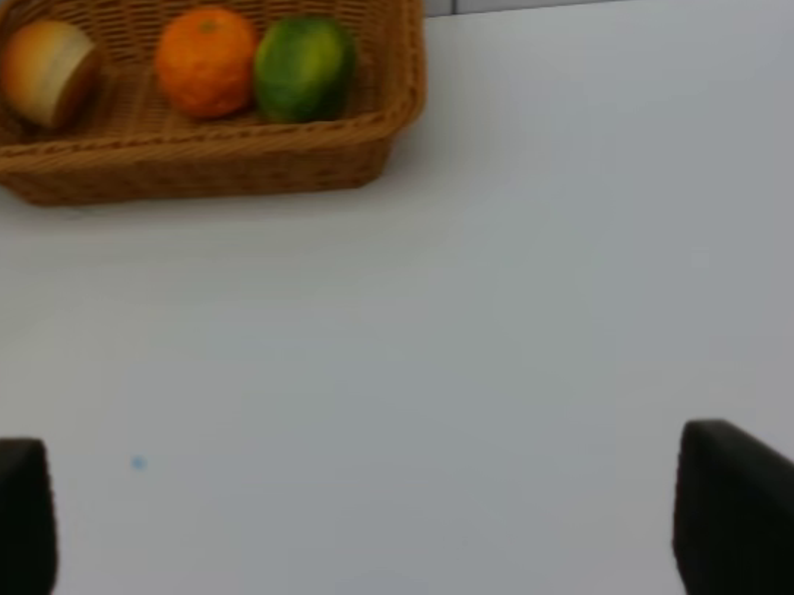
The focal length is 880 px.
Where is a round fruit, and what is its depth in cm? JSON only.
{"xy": [206, 47], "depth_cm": 57.2}
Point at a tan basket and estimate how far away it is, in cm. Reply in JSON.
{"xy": [132, 148], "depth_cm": 51.0}
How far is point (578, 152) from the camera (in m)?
0.560
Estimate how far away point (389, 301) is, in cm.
49.1
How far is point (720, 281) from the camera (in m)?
0.478
